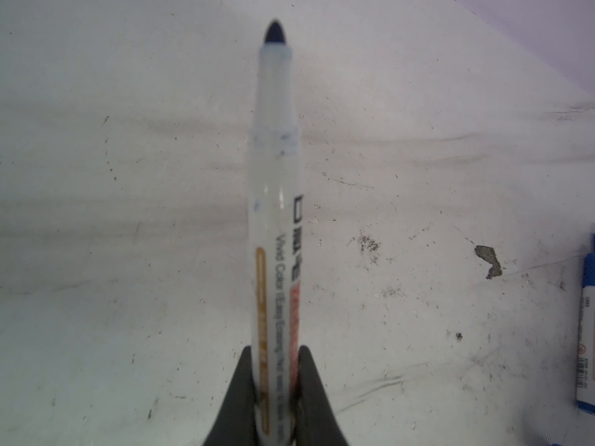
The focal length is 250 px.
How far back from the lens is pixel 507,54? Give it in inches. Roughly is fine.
It's about 12 in away.
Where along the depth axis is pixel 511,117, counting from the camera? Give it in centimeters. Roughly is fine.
Somewhere near 29 cm.
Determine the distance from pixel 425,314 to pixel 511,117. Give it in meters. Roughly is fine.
About 0.24 m.
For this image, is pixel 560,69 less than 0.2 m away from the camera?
No.
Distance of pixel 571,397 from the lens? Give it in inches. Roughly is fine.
Pixel 571,397 sits about 9 in away.
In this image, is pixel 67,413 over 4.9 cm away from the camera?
Yes.
